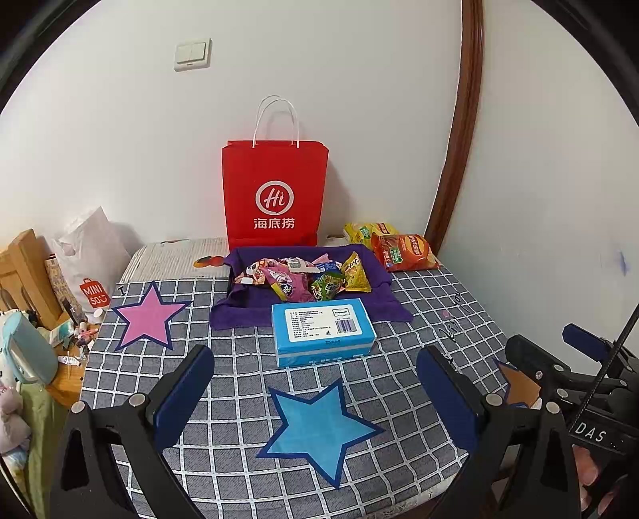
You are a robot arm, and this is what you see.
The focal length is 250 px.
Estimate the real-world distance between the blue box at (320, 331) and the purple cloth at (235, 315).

15.3 centimetres.

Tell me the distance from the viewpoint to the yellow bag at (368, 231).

65.6 centimetres.

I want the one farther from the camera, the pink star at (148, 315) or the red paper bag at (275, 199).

The red paper bag.

